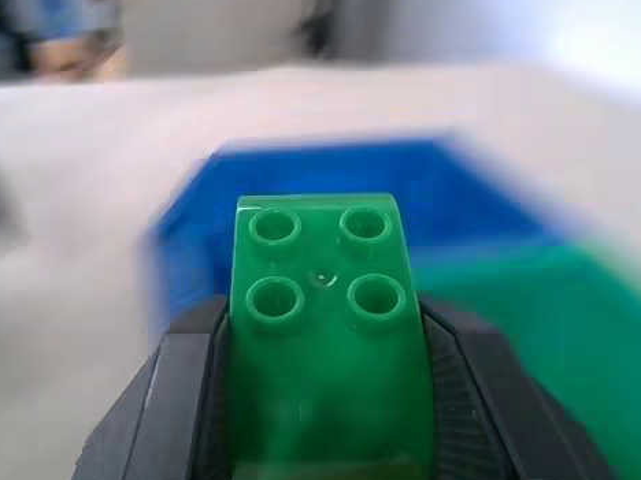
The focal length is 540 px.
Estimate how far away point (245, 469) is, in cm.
7.9
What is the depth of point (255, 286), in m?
0.087
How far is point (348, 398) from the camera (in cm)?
8.0
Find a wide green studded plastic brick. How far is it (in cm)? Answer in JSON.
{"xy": [330, 384], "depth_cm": 8.1}
